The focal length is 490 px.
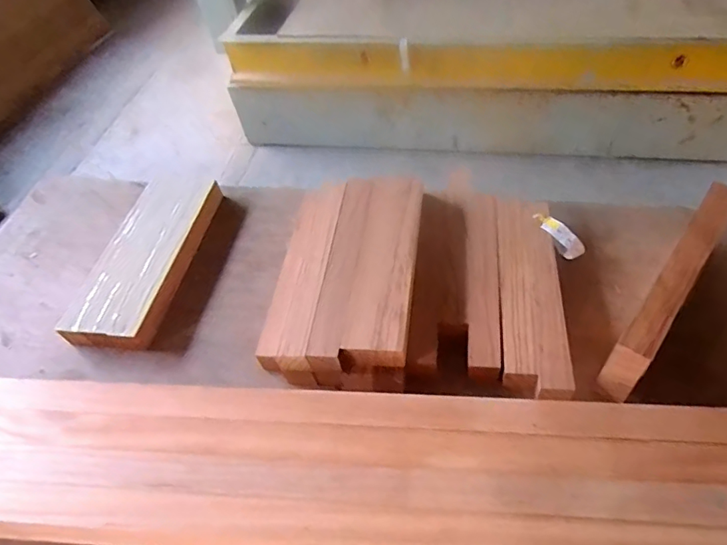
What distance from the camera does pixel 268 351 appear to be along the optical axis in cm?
73.9

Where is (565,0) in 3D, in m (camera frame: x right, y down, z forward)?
(0.843, -1.136, 2.001)

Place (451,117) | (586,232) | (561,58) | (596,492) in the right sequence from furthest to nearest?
(451,117) → (561,58) → (586,232) → (596,492)

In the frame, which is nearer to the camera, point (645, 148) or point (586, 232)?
point (586, 232)

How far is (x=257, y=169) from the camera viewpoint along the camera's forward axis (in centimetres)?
236.4

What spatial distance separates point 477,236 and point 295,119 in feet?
5.784

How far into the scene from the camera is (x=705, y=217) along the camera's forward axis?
690mm

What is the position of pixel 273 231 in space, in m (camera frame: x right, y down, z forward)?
(-0.182, -0.083, 1.020)

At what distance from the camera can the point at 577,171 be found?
1879mm

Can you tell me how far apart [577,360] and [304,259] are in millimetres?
459

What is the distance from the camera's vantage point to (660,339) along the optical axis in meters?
0.608

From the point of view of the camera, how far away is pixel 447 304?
2.579 ft

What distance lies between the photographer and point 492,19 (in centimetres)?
191.5

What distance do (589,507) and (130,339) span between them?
2.394ft

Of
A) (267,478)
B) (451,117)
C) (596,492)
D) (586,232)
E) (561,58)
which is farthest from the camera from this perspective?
(451,117)

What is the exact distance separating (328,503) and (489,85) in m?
1.751

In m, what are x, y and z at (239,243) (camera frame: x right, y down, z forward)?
(-0.242, -0.057, 0.999)

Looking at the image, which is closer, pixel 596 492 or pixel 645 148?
pixel 596 492

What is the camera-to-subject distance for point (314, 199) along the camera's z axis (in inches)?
36.08

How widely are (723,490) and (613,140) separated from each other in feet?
5.601

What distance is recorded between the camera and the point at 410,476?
1.922 feet

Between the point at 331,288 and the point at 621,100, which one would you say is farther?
the point at 621,100

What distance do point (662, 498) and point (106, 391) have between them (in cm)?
71.0
